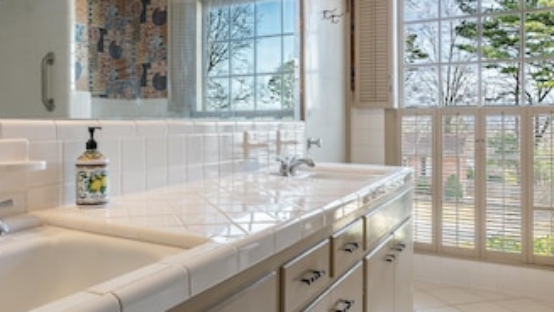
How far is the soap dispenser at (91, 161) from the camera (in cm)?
128.1
